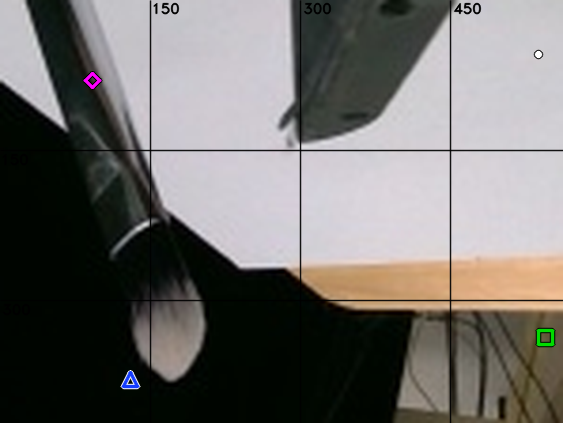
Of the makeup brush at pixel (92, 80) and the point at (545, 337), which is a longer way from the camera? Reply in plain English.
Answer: Comparing the point at (545, 337) and the makeup brush at pixel (92, 80), the more distant object is the point at (545, 337).
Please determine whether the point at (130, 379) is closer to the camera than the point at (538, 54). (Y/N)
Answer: N
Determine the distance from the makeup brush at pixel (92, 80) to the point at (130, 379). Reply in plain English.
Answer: distance from the makeup brush at pixel (92, 80) to the point at (130, 379) is roughly 1378 millimeters
